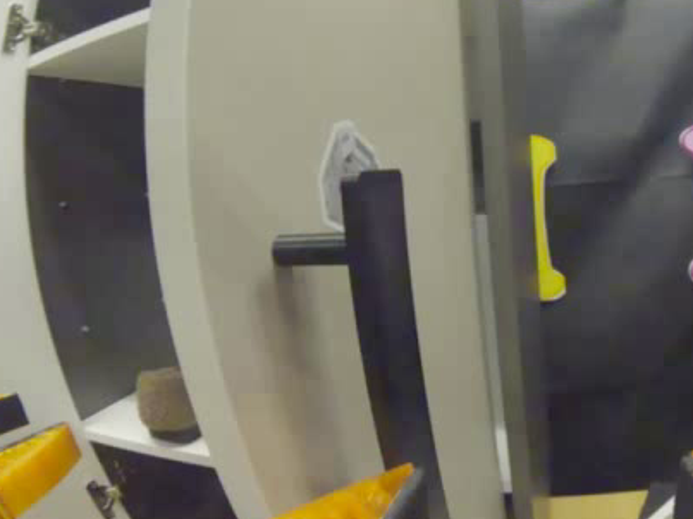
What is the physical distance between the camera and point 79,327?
61.7cm

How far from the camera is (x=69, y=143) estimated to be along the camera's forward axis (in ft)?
2.029

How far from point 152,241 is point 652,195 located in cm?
76.8

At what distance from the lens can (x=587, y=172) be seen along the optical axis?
2.662 ft

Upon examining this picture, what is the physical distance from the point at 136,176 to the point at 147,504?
488 millimetres

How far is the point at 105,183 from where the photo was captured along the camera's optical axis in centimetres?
68.3

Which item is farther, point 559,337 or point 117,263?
point 559,337

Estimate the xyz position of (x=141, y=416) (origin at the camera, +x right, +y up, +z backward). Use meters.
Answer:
(-0.232, -0.183, -0.544)

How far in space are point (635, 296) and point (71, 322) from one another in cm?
83.9

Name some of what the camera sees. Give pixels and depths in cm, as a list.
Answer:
- shoe (169,401): 53.8 cm

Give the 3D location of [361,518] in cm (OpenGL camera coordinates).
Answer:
(-0.1, -6.9, -11.9)

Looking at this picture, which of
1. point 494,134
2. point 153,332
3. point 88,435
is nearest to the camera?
point 494,134

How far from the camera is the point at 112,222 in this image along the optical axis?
69.2cm

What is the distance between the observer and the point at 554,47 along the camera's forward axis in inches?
31.13

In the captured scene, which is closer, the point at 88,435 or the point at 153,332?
the point at 88,435

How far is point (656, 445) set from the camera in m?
0.846

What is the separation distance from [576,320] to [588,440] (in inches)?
10.95

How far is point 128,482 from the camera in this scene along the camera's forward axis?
0.610 metres
